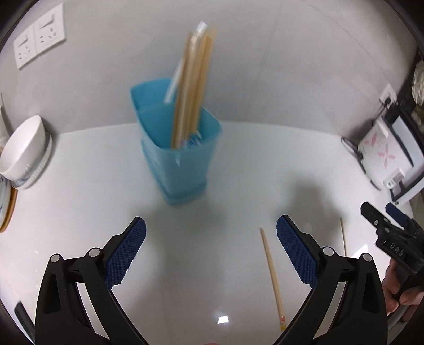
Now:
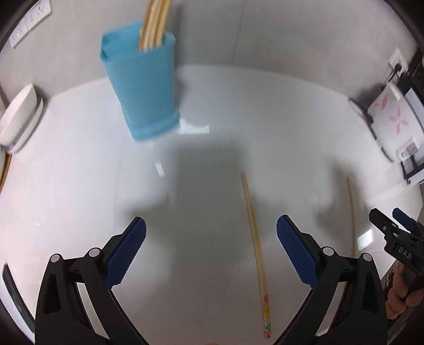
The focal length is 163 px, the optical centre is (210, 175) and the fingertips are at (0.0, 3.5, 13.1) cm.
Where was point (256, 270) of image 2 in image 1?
[274, 300]
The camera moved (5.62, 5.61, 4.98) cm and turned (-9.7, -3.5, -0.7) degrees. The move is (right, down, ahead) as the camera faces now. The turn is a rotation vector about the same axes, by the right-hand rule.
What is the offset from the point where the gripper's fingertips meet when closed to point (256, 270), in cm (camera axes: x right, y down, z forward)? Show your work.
Same point in image 1: (274, 300)
Lens distortion: too large to triangulate
Depth ≈ 16.3 cm
Right of the camera ≈ 5.5 cm
Down from the camera ≈ 11.3 cm
From the fingertips = (right, down, depth) - fingertips = (5.5, 11.3, 16.3) - (0.0, 3.5, 13.1) = (5.5, 7.8, 3.2) cm
Is that point where the fingertips would close? no
